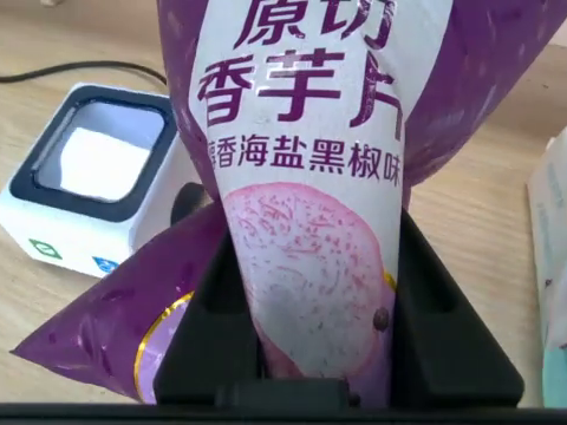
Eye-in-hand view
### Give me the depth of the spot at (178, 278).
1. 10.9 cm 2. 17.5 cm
1

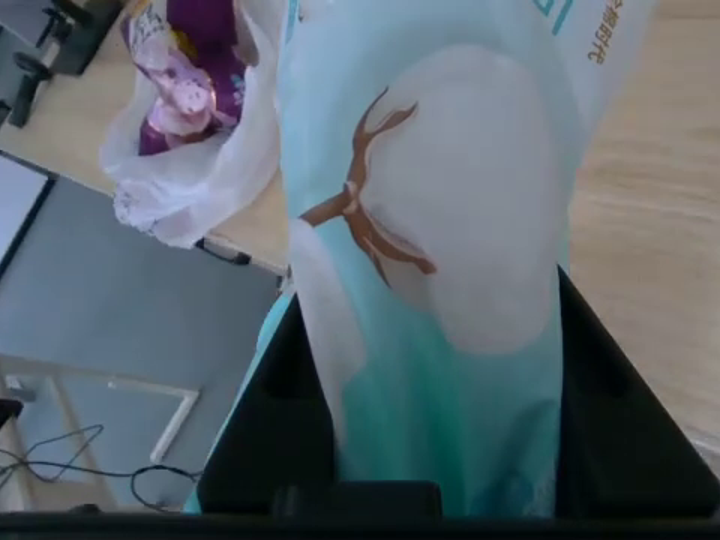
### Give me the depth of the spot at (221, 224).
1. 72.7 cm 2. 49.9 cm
2

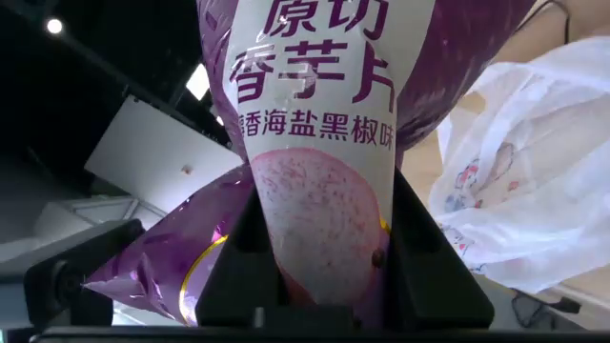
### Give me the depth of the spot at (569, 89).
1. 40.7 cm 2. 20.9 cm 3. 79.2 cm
1

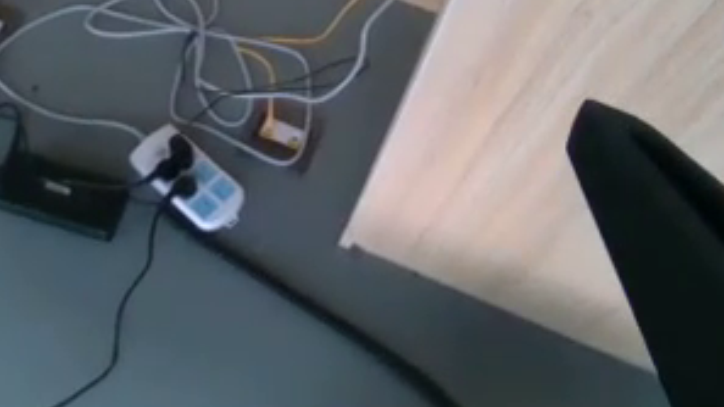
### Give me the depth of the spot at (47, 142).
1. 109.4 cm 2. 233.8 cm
1

